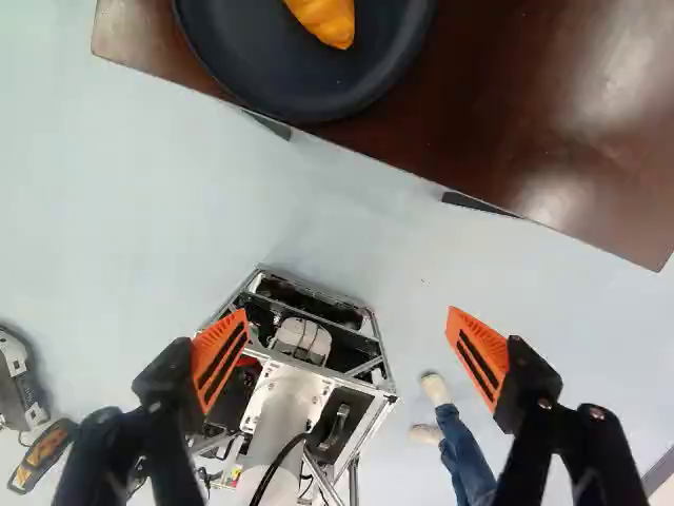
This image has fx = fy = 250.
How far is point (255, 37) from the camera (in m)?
0.251
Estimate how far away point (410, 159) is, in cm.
29.6
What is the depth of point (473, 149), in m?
0.295
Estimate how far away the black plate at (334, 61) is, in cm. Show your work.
Real size ~ 21.0 cm
Opposite edges: (202, 61), (410, 61)
Apparent size = 410 - 202 = 208 px
Depth = focal length * real size / apparent size = 250 * 21.0 / 208 = 25.2 cm
